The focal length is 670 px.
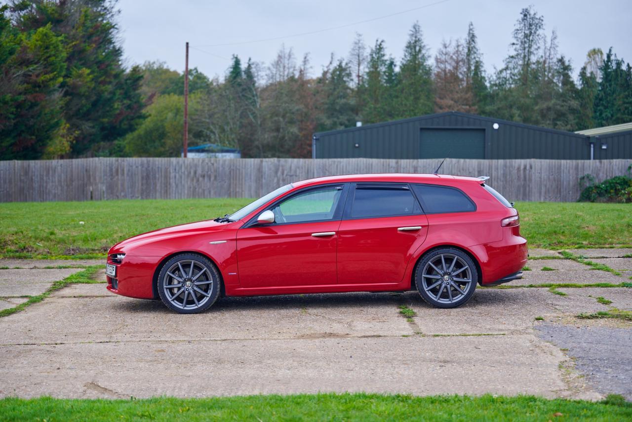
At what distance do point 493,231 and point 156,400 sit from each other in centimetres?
458

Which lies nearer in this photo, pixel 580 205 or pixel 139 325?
pixel 139 325

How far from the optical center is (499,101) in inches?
2341

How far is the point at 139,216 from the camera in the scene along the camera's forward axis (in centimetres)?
1639

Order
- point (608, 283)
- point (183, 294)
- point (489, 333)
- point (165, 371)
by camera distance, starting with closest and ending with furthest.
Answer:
point (165, 371) < point (489, 333) < point (183, 294) < point (608, 283)

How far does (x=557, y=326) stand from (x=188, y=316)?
153 inches

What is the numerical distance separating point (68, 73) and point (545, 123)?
1560 inches

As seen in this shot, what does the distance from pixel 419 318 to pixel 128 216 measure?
1087 cm

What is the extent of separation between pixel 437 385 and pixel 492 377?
0.46 metres

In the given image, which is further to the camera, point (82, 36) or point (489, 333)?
point (82, 36)

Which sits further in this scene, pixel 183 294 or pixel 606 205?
pixel 606 205

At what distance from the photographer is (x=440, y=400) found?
14.3 feet

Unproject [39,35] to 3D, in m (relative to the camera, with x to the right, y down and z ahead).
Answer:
(-13.30, -8.45, 32.12)

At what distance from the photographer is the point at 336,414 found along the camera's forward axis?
404 centimetres

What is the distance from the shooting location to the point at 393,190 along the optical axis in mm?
7848

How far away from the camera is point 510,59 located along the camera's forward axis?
63.4 m

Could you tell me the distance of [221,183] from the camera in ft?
96.5

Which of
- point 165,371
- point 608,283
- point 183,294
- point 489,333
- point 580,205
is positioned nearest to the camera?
point 165,371

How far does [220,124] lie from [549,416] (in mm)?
59235

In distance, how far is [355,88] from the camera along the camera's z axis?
6906cm

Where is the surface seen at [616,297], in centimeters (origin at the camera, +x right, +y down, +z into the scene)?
(362, 104, 804)

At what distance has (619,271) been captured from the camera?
1000 centimetres

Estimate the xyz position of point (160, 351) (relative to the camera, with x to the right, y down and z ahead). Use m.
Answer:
(-1.39, 1.25, 5.96)
